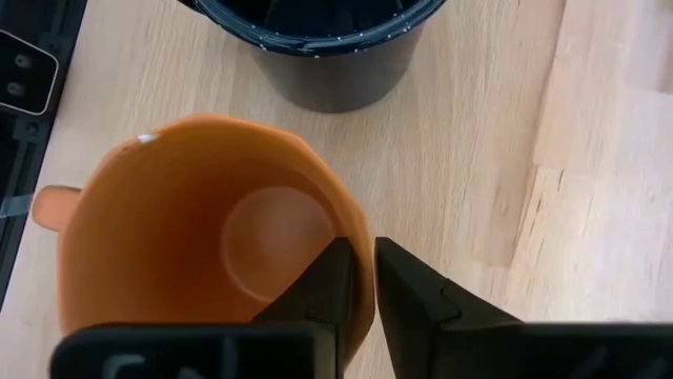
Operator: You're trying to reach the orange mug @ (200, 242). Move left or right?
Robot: Left
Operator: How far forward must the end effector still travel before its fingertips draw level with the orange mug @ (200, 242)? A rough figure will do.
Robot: 3 cm
